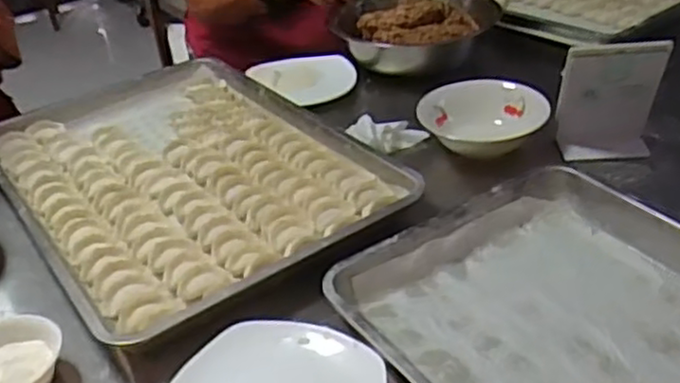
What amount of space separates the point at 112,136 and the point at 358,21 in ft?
1.426

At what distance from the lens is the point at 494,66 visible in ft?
4.217

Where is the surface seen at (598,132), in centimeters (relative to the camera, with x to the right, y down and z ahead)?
(32.8, -7.5, 90.2)

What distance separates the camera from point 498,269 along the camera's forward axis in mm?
747

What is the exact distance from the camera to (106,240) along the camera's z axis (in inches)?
32.65

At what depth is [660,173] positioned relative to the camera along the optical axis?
0.860 metres

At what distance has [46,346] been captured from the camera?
682 mm

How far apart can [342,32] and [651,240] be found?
61.9cm

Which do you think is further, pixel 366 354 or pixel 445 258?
pixel 445 258

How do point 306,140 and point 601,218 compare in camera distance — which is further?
point 306,140

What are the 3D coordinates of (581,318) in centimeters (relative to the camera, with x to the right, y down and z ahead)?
(23.0, 12.0, 68.2)

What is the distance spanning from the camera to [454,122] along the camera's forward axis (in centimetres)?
95.3

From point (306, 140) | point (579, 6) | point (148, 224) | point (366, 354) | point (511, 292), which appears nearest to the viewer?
point (366, 354)

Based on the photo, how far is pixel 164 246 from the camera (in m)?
0.805

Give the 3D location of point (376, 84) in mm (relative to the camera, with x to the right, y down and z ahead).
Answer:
(59, -170, 1144)

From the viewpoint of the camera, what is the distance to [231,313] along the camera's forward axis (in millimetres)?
731

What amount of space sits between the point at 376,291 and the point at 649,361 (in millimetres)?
271

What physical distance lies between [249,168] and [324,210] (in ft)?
0.489

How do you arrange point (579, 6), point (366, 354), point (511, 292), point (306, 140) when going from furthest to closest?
point (579, 6), point (306, 140), point (511, 292), point (366, 354)

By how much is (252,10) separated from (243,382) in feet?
2.775

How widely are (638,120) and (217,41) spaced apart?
2.618 ft

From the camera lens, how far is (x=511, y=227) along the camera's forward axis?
2.585ft
